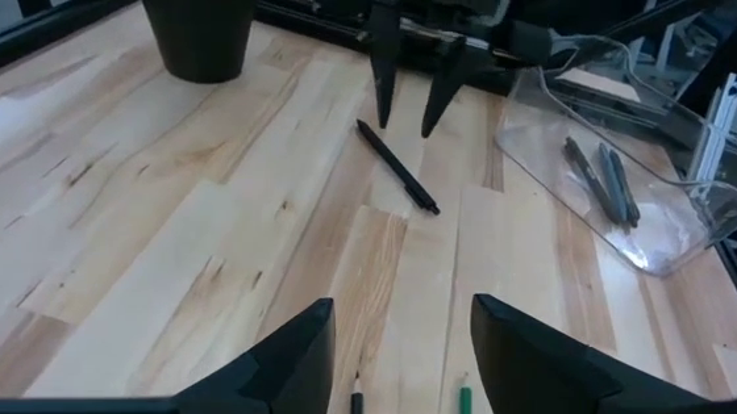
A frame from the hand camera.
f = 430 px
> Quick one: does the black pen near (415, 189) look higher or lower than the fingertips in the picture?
higher
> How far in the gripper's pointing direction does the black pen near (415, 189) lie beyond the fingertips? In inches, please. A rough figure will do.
11
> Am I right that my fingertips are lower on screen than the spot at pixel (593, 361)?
no
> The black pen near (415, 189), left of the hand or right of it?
right
